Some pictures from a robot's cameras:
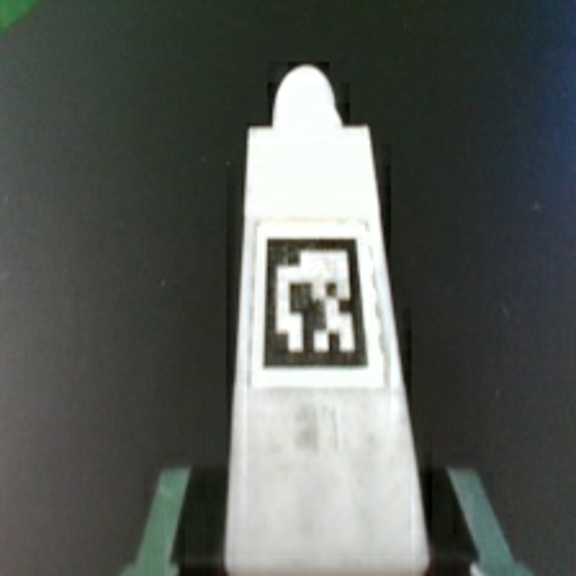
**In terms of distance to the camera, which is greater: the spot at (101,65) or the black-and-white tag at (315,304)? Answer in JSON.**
{"result": "spot at (101,65)"}

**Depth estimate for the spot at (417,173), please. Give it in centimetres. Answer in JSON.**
{"result_cm": 14.8}

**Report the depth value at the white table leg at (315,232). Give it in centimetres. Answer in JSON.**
{"result_cm": 8.9}

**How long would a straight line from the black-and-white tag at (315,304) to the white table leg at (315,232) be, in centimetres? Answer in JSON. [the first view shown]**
{"result_cm": 1.2}

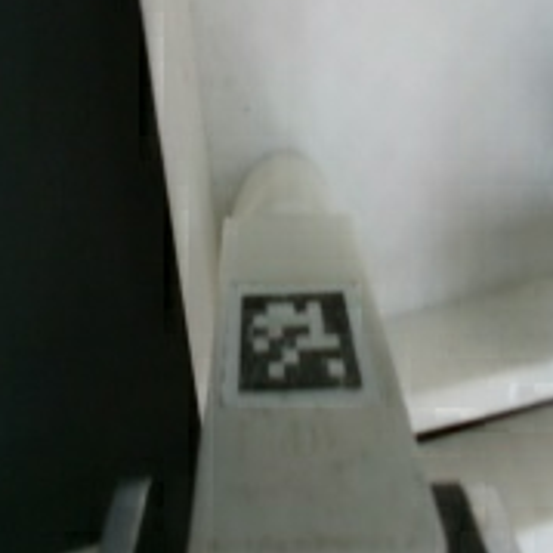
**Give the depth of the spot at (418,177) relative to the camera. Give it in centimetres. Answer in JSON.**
{"result_cm": 14.1}

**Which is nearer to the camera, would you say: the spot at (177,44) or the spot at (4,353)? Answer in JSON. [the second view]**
{"result": "spot at (177,44)"}

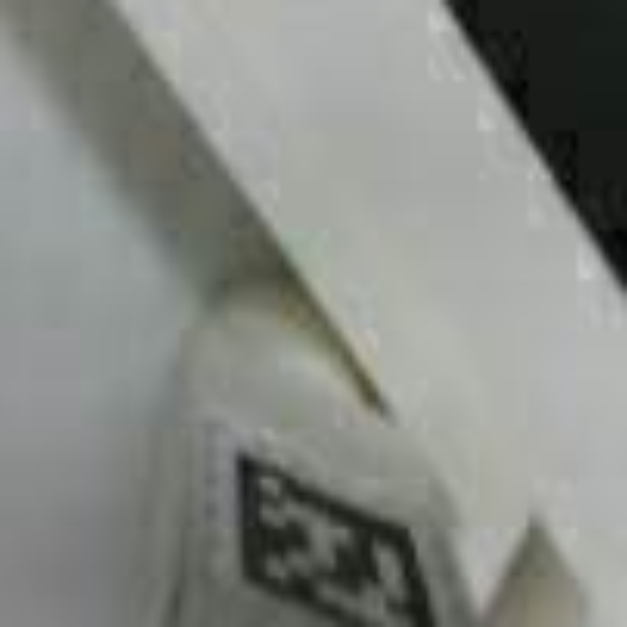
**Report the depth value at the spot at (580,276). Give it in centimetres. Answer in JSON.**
{"result_cm": 12.7}

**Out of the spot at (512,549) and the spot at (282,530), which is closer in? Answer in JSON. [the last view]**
{"result": "spot at (282,530)"}

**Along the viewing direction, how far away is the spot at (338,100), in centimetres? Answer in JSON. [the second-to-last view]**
{"result_cm": 13.5}

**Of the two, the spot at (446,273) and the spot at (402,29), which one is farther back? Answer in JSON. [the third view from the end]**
{"result": "spot at (402,29)"}

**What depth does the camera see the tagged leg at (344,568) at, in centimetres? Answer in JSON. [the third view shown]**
{"result_cm": 9.7}

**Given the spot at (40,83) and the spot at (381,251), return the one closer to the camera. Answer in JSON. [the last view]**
{"result": "spot at (381,251)"}

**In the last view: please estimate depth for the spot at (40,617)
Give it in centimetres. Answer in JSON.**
{"result_cm": 15.6}

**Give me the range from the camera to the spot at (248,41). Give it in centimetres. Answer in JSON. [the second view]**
{"result_cm": 13.0}

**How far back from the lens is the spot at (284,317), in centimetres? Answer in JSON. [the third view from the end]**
{"result_cm": 7.9}

